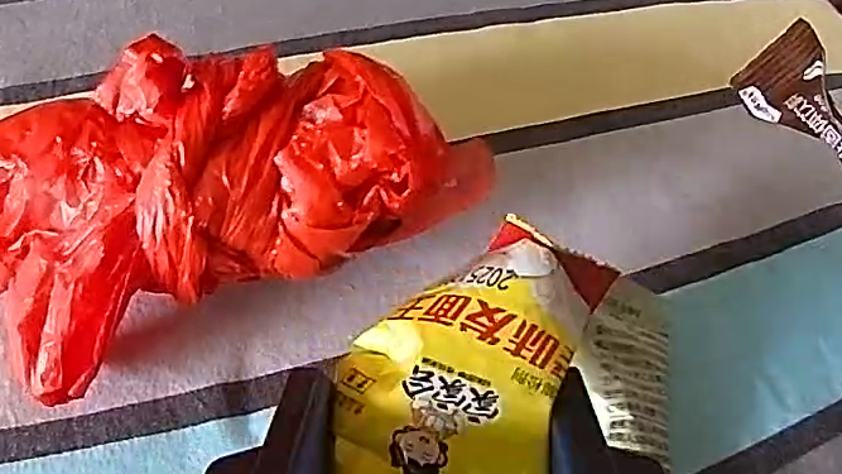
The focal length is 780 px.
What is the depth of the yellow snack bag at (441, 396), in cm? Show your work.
Real size ~ 3.2 cm
Endpoints: (334, 374), (548, 418)
Apparent size = sqrt((548 - 334)**2 + (418 - 374)**2) = 218 px
Depth = focal length * real size / apparent size = 780 * 3.2 / 218 = 11.4 cm
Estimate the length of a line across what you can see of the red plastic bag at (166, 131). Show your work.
Real size ~ 4.9 cm
Endpoints: (126, 48), (237, 278)
Apparent size = sqrt((237 - 126)**2 + (278 - 48)**2) = 255 px
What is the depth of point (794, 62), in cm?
17.4
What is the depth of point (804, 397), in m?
0.169
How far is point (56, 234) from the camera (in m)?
0.134
